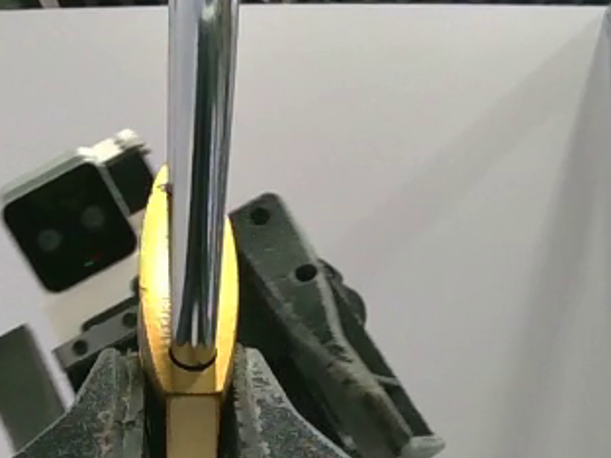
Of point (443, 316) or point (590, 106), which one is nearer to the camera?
point (443, 316)

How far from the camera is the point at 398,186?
0.79 metres

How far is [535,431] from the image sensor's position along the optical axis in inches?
30.31

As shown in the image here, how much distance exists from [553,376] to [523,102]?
27.6 cm

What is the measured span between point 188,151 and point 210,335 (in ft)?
0.10

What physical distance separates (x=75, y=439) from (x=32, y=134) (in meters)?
0.72

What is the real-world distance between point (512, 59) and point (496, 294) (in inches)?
9.54

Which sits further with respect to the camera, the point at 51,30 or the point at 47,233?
the point at 51,30

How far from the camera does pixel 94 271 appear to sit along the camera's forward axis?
28.3 cm

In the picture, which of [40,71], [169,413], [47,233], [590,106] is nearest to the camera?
[169,413]

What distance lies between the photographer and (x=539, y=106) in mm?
826

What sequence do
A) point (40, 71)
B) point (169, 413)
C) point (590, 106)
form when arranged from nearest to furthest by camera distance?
point (169, 413), point (40, 71), point (590, 106)

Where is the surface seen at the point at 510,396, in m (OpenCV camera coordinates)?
(0.196, 0.164, 0.773)

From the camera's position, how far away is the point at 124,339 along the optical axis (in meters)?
0.26

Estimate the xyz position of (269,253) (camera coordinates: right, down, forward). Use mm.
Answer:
(-12, 8, 245)

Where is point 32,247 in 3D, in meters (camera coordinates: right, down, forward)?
(-0.100, 0.007, 0.272)

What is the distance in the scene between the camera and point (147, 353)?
11.8cm

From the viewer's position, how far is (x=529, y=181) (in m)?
0.81

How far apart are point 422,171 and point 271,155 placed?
0.498 ft

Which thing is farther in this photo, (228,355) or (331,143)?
(331,143)

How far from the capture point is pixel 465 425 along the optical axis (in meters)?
0.76

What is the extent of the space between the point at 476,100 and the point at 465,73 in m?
0.03

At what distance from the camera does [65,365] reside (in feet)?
0.84
